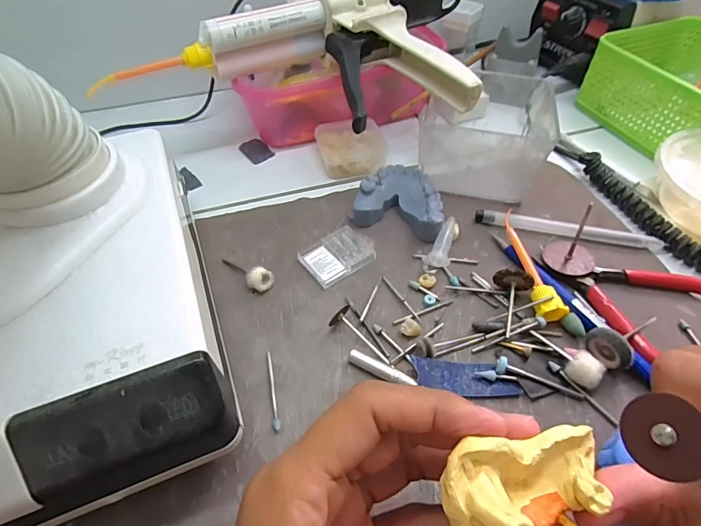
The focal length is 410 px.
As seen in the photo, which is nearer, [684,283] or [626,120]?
[684,283]

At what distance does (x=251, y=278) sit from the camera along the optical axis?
0.867 ft

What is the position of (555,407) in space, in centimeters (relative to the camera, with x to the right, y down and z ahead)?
(11.0, 7.7, 22.2)

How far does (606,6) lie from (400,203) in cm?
28.7

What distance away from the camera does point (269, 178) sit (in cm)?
35.1

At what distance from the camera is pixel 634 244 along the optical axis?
0.29m

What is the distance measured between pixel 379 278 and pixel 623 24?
1.128 feet

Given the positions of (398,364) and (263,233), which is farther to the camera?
(263,233)

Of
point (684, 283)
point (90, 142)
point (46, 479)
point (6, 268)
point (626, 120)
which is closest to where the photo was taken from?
point (46, 479)

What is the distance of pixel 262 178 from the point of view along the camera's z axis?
34.9 cm

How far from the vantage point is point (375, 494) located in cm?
16.0

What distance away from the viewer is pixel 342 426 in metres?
0.13

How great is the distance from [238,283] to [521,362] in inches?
7.21

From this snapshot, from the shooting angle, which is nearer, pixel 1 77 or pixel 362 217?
pixel 1 77

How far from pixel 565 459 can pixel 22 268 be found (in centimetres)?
23.9

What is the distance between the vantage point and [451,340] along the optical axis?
24.8 centimetres

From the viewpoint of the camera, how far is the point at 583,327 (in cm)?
24.5

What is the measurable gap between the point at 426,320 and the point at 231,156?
0.23 m

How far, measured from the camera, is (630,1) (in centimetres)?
37.9

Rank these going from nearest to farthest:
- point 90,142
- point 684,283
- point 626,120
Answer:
1. point 90,142
2. point 684,283
3. point 626,120

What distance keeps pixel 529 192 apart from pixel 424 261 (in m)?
0.12

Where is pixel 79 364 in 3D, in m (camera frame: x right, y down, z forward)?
(-0.110, 0.041, 0.167)

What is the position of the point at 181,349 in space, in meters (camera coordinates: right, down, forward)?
(-0.070, 0.036, 0.172)
